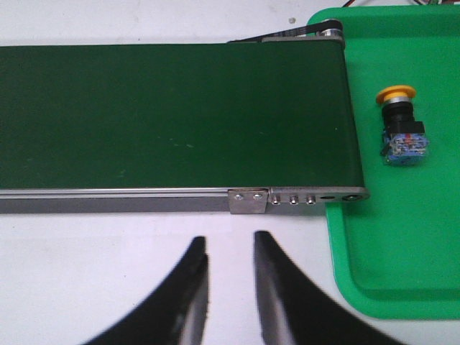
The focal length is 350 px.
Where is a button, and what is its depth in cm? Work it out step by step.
Position in the image: (402, 126)
Endpoints: (399, 85), (405, 164)
Apparent span = √((405 - 399)² + (164 - 85)²) = 79 px
Actual span ≈ 7.8 cm
Distance from the camera = focal length · actual span / apparent span = 350 · 7.8 / 79 = 34.6 cm
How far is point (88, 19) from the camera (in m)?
0.443
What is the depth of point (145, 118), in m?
0.309
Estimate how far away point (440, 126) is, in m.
0.374
